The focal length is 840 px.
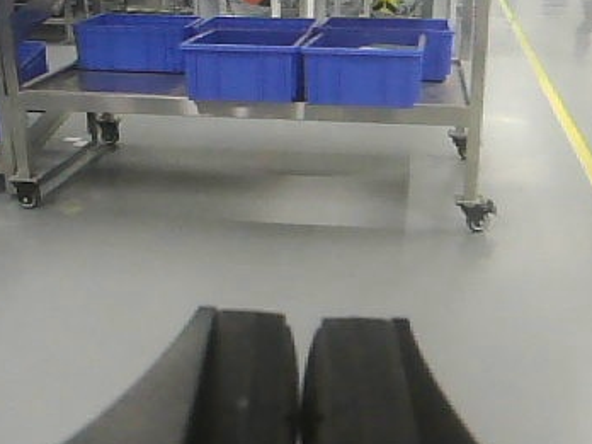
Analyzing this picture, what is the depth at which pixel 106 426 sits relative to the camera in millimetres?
86

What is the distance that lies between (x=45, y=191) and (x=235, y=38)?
2.595 feet

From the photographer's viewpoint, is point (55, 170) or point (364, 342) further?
point (55, 170)

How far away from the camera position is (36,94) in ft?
8.38

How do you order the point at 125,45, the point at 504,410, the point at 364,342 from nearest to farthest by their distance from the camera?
the point at 364,342 < the point at 504,410 < the point at 125,45

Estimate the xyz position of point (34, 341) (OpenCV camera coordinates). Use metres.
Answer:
(-0.587, 0.267, 1.936)

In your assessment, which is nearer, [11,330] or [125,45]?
[11,330]

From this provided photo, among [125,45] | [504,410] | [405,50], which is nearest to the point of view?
[504,410]

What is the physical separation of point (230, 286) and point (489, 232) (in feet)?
2.67

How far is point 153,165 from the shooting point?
9.796ft

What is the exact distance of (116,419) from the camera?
8.7cm

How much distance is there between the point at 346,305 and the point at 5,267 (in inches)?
35.75

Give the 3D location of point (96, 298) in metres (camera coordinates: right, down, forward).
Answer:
(-0.495, 0.189, 2.122)

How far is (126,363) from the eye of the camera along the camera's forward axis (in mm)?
1855

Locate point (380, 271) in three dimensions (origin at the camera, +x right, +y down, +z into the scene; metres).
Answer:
(0.222, 0.131, 2.273)

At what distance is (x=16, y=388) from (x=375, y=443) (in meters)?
1.81

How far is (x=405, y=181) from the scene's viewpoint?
2862 mm

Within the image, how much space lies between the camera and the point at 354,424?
88 millimetres

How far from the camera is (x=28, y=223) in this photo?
2.53 metres

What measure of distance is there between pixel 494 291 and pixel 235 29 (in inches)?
48.10

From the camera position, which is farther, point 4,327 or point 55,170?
point 55,170

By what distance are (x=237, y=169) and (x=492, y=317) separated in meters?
1.19

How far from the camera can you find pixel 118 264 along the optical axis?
7.502ft
